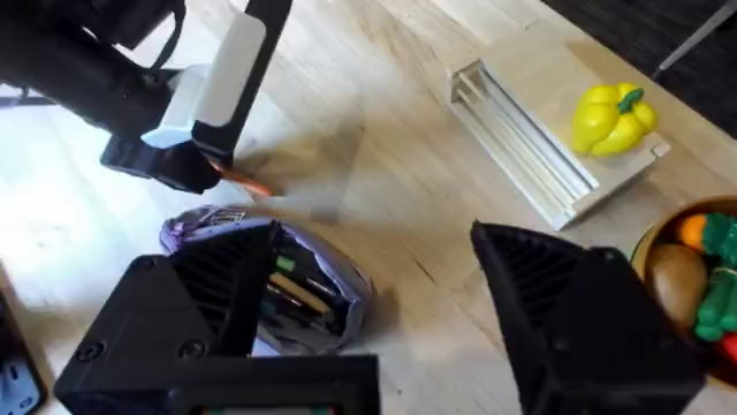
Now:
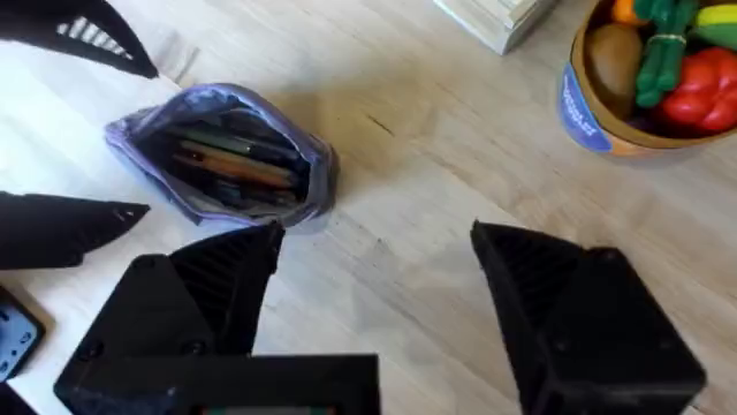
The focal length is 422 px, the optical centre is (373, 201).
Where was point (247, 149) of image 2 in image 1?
[292, 269]
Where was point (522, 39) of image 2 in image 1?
[579, 220]
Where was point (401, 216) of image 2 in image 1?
[428, 371]
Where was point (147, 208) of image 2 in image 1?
hidden
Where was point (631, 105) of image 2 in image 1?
[689, 333]
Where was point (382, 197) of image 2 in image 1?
[413, 347]
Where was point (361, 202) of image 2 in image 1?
[390, 346]
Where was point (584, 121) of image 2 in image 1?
hidden
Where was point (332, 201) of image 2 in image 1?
[361, 337]
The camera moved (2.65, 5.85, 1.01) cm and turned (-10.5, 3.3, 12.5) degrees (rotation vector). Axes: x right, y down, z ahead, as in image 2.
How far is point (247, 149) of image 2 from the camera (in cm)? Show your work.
In image 1: (292, 269)
Lens distortion: small
With the camera's turn undone = (292, 269) rotated by (10.5, -3.3, -12.5) degrees = (276, 210)
Shift in y = 210 − 149 = 61 px
Pixels from centre = 210 − 201 = 9 px
Depth = (focal length × move down − pixels from centre × move ahead) ÷ shift = (422 × 5.85 − 9 × 1.01) ÷ 61 = (2468.7 − 9.09) ÷ 61 = 2459.61 ÷ 61 = 40.3 cm
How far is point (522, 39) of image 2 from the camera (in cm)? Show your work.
In image 1: (579, 220)
Lens distortion: small
With the camera's turn undone = (579, 220) rotated by (10.5, -3.3, -12.5) degrees = (544, 101)
Shift in y = 101 − 39 = 62 px
Pixels from centre = 101 − 201 = -100 px
Depth = (focal length × move down − pixels from centre × move ahead) ÷ shift = (422 × 5.85 − (-100) × 1.01) ÷ 62 = (2468.7 − (-101)) ÷ 62 = 2569.7 ÷ 62 = 41.4 cm
